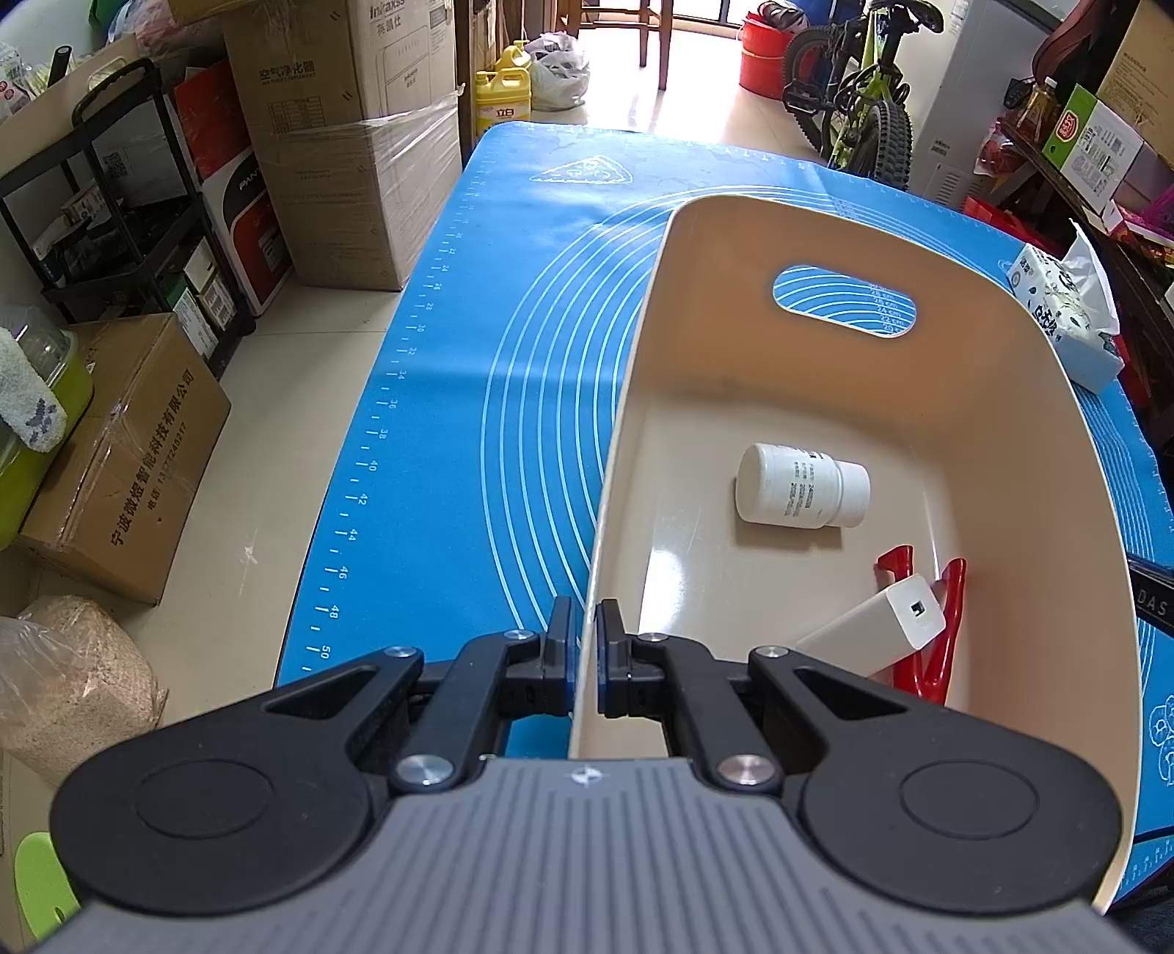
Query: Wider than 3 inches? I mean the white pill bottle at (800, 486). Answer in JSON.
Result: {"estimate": false}
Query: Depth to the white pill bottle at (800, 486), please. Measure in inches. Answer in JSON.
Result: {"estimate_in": 9.4}
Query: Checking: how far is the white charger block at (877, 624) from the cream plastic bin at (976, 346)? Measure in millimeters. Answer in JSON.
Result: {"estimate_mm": 168}
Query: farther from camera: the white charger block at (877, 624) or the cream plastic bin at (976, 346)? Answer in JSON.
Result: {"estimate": "cream plastic bin"}
